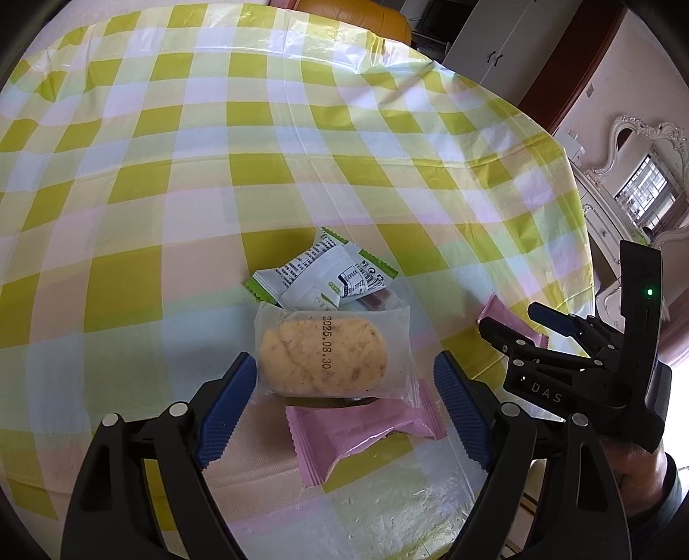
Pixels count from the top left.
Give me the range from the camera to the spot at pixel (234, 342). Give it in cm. 13.0 centimeters
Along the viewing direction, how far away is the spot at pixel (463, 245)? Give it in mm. 258 millimeters
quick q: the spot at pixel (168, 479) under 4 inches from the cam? yep
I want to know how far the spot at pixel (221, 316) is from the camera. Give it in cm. 13.5 centimeters
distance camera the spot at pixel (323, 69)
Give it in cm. 31.8 centimeters
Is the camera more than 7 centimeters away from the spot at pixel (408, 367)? yep
